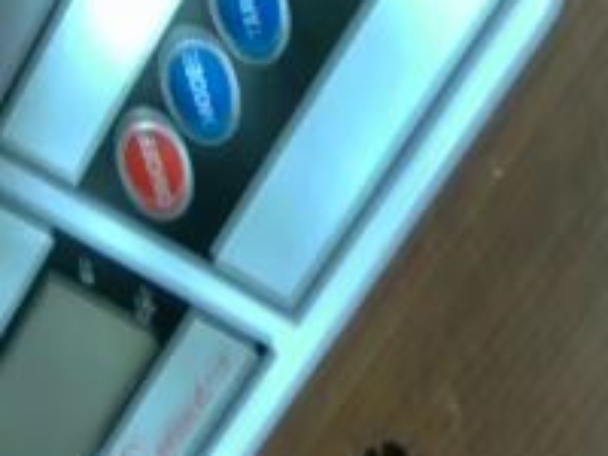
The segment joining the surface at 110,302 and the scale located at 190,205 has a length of two centimetres.
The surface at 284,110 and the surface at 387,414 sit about six centimetres from each other.
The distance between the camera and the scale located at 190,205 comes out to fifteen centimetres.
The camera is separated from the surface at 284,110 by fifteen centimetres.
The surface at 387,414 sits eighteen centimetres from the camera.
